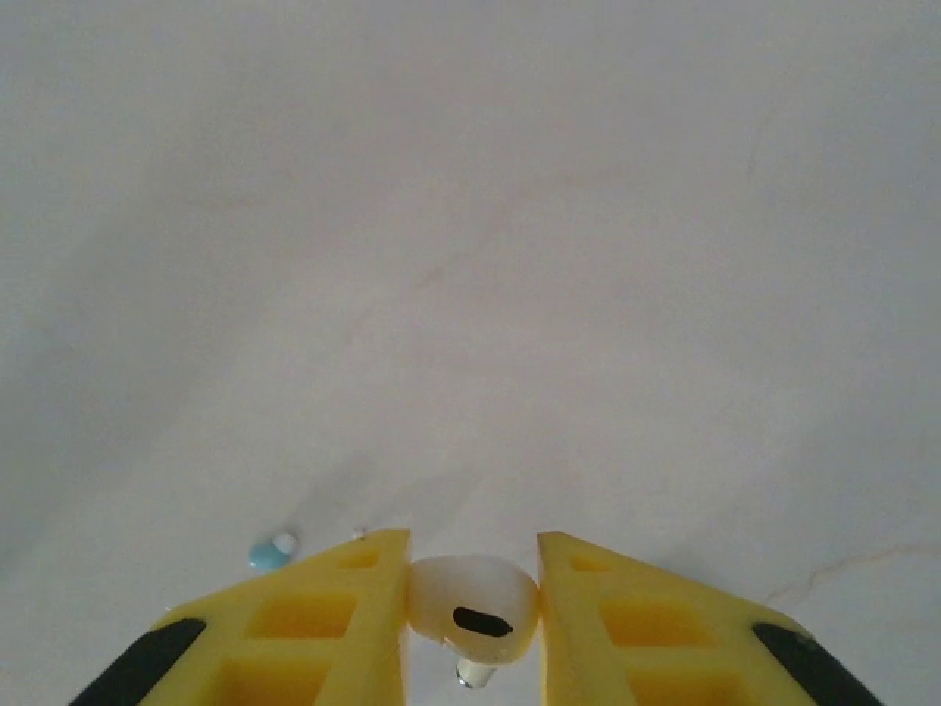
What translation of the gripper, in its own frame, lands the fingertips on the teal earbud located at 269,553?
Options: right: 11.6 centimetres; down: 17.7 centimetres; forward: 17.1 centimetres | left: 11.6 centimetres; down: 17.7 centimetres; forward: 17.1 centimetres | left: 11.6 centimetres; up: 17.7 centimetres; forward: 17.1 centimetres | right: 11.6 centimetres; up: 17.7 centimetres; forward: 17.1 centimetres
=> left: 11.6 centimetres; down: 17.7 centimetres; forward: 17.1 centimetres
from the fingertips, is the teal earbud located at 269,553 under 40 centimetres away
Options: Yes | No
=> Yes
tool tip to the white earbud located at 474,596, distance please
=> 1.1 centimetres
